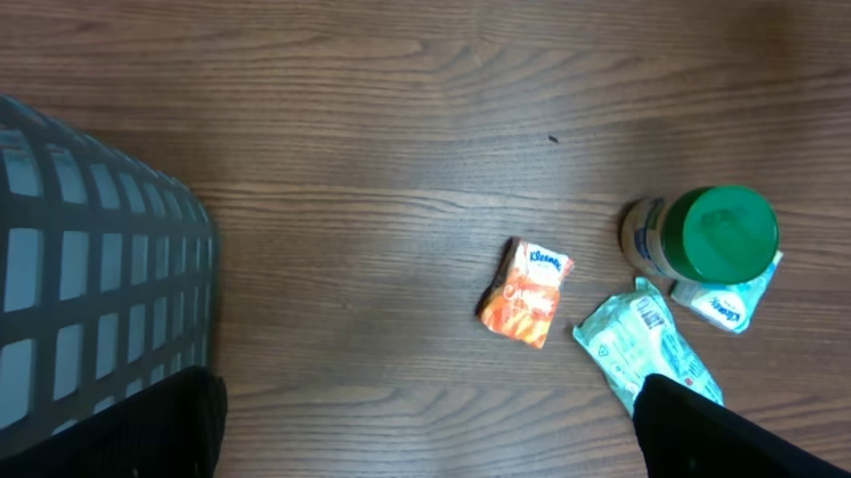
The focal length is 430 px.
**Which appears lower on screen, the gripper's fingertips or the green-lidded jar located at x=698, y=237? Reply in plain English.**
The gripper's fingertips are lower in the image.

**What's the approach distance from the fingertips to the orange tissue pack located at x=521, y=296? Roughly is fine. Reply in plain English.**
For the fingertips to be even with the orange tissue pack located at x=521, y=296, the arm must advance 20 centimetres.

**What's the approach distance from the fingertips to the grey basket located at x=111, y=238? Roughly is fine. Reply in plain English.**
For the fingertips to be even with the grey basket located at x=111, y=238, the arm must advance 10 centimetres.

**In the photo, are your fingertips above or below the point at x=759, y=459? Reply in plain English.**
In the photo, the fingertips are above the point at x=759, y=459.

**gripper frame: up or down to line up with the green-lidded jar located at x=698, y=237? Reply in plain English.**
In gripper coordinates, pointing straight at the green-lidded jar located at x=698, y=237 requires the gripper to move down.

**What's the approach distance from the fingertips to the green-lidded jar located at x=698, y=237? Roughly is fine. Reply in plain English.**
For the fingertips to be even with the green-lidded jar located at x=698, y=237, the arm must advance 18 centimetres.

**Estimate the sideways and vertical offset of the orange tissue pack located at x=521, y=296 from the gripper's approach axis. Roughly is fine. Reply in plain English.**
To line the gripper up with the orange tissue pack located at x=521, y=296 in its own frame, it should move 7 centimetres right and 11 centimetres down.

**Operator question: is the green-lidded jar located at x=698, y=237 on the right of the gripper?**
yes

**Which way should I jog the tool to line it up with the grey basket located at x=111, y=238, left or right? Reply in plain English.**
Measured against the claw, the grey basket located at x=111, y=238 lies left.

